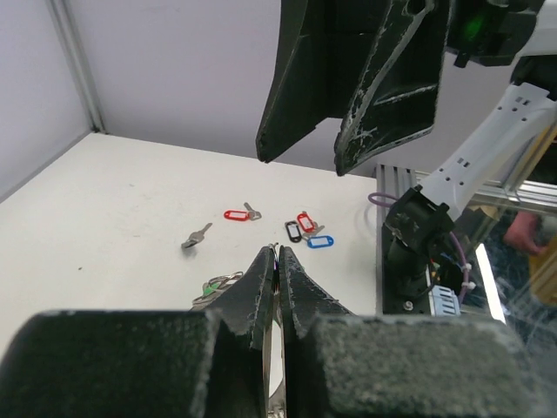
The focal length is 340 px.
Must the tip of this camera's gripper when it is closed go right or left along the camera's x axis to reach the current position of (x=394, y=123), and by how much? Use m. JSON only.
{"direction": "right", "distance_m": 0.063}

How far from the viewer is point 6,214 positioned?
0.62 metres

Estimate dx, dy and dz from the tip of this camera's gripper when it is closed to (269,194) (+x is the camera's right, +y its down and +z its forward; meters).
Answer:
(-0.019, -0.054, 0.549)

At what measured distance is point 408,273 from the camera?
0.54m

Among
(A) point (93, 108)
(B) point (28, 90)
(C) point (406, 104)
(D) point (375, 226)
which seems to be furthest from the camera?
(A) point (93, 108)

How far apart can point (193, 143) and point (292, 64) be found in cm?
74.1

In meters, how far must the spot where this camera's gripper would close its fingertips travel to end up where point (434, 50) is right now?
0.13

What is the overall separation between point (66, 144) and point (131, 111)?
17.0cm

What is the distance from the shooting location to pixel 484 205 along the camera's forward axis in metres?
0.72

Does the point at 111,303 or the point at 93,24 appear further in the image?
the point at 93,24

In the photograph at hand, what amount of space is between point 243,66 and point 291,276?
701 millimetres

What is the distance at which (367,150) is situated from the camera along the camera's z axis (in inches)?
6.54

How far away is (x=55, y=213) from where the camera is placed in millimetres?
626

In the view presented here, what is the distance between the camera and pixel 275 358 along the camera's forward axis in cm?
10.0

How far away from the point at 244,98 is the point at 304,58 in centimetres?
61.7

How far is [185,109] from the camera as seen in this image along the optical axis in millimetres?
815

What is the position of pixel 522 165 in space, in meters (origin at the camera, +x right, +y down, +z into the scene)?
(0.515, -0.100, 0.713)

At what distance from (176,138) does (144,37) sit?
0.24 m

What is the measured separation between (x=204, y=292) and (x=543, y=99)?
0.51 m

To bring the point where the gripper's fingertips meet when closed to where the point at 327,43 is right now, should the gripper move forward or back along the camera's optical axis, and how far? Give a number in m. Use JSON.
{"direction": "forward", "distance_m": 0.050}

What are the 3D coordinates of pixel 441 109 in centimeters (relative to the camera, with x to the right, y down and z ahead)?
(33.6, -21.3, 69.9)

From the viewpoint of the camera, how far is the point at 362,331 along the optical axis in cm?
3.3

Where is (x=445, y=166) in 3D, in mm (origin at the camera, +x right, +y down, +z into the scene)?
(233, -64, 474)

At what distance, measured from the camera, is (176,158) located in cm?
77.7

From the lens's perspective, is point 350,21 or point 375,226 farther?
point 375,226

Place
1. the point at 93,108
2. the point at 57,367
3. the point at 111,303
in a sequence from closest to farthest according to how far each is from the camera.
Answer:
the point at 57,367 → the point at 111,303 → the point at 93,108

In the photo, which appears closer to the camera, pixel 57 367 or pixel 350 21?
pixel 57 367
